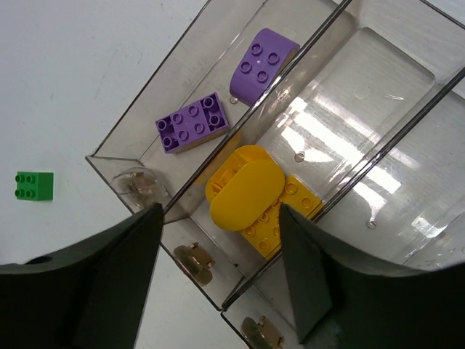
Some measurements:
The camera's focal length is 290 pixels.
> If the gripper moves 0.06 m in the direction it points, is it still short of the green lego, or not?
yes
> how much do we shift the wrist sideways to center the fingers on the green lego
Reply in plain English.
The lateral offset of the green lego from the gripper fingertips is 0.212 m left.
